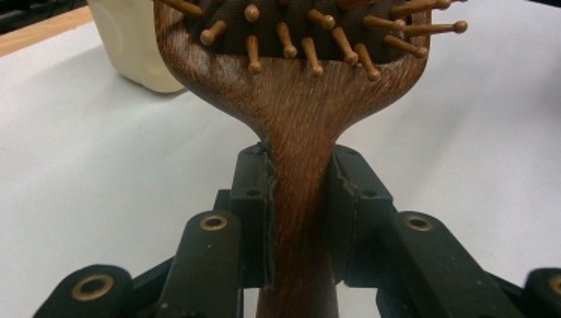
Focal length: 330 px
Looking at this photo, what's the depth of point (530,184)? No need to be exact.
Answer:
22cm
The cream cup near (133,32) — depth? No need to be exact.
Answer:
23cm
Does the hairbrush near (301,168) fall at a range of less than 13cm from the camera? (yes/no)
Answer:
Yes
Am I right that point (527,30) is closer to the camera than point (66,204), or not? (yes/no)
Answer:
No
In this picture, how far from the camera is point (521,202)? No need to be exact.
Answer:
21cm
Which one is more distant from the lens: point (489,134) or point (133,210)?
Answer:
Point (489,134)
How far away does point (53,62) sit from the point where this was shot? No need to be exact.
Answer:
30cm
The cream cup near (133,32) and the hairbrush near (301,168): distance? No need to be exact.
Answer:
20cm
